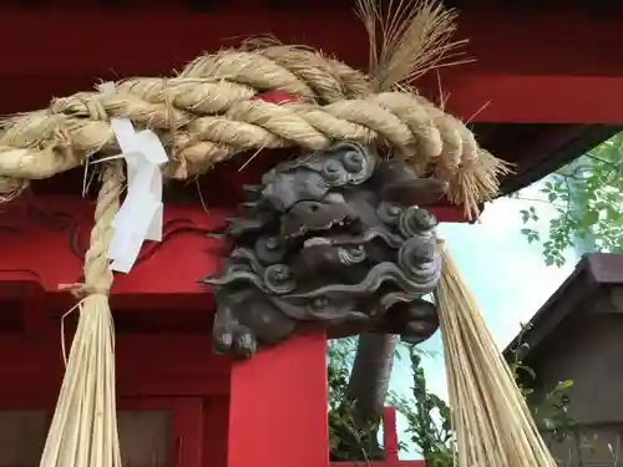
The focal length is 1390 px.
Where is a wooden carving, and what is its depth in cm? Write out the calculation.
Pixel: (329, 252)
Edges: (217, 304), (444, 189)
Span in pixels = sqrt((444 - 217)^2 + (304 - 189)^2) = 254 px
Physical span: about 37.4 cm
Depth = focal length * physical span / span in pixels = 1390 * 37.4 / 254 = 204.7 cm
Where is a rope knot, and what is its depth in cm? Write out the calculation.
Pixel: (85, 290)
Edges: (59, 288), (110, 292)
Span in pixels = sqrt((110 - 59)^2 + (292 - 288)^2) = 51 px
Physical span: about 7.3 cm
Depth = focal length * physical span / span in pixels = 1390 * 7.3 / 51 = 199.0 cm
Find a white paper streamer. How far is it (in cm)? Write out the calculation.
Pixel: (140, 193)
Edges: (110, 84), (127, 270)
Span in pixels = sqrt((127 - 110)^2 + (270 - 84)^2) = 187 px
Physical span: about 27.3 cm
Depth = focal length * physical span / span in pixels = 1390 * 27.3 / 187 = 202.9 cm
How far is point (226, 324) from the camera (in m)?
2.030
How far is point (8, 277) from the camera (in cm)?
210.4
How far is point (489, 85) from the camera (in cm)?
231.0
